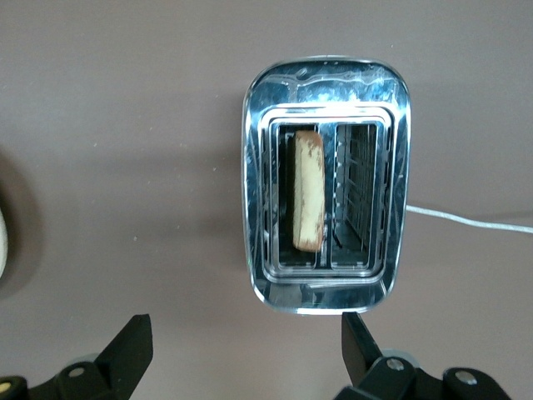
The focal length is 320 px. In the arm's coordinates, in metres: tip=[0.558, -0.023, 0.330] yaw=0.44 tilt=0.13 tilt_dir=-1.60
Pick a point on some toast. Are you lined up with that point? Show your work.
Toast: at (308, 191)
Where the gripper would land: (264, 226)
Gap right in the image: about 0.038 m
Gap up in the image: about 0.044 m
Image right, in the arm's axes = (cos(yaw), sin(yaw)) = (cos(0.44), sin(0.44)) = (0.905, 0.426)
Image up, in the arm's axes = (-sin(yaw), cos(yaw)) = (-0.426, 0.905)
Move = gap right * image right + gap up * image up = 0.038 * (0.905, 0.426) + 0.044 * (-0.426, 0.905) = (0.016, 0.056) m
Goal = tip + move = (0.558, -0.023) + (0.016, 0.056) = (0.574, 0.033) m
Distance to move = sqrt(0.016^2 + 0.056^2) = 0.058 m
Lined up (within 0.02 m)? 0.058 >= 0.02, so no
